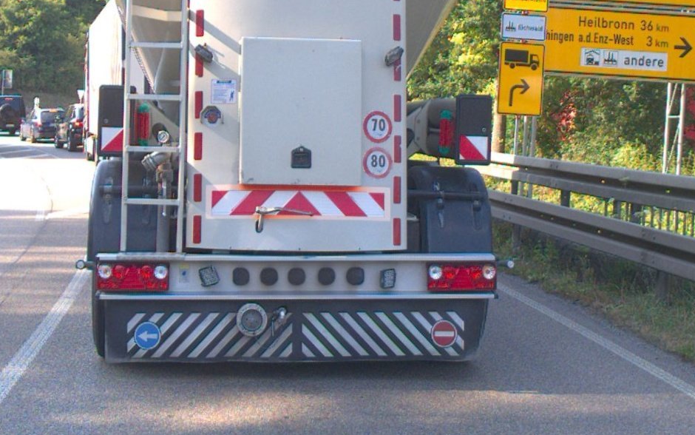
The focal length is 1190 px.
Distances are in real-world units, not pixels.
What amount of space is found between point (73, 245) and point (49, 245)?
11.6 inches

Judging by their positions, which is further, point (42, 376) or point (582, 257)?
point (582, 257)

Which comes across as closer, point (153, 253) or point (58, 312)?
point (153, 253)

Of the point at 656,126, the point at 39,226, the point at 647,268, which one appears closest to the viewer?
the point at 647,268

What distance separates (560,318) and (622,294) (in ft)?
3.24

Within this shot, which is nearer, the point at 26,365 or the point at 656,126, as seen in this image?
the point at 26,365

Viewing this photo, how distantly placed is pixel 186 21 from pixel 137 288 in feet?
5.22

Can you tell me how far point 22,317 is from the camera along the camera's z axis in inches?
354

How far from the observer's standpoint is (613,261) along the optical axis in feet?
37.2

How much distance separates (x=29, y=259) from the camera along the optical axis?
12781mm

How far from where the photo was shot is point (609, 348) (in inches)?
335

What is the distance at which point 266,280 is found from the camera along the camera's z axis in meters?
7.20

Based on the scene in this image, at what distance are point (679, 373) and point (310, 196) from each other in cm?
259

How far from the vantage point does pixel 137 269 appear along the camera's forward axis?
23.1 feet

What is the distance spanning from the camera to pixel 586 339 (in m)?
8.89

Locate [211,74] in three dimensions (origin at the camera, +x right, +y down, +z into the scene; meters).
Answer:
(-0.84, -0.84, 7.29)

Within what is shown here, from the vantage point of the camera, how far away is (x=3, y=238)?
594 inches

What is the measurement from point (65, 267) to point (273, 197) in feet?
19.1

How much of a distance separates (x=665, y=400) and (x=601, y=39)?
11450 mm

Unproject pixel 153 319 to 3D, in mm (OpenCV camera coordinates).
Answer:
(-1151, 575, 7094)

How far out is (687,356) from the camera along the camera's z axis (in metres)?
8.19

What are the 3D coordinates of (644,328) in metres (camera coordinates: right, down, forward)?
(2.21, 0.78, 9.06)

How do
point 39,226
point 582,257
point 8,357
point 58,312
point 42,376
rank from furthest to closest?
1. point 39,226
2. point 582,257
3. point 58,312
4. point 8,357
5. point 42,376
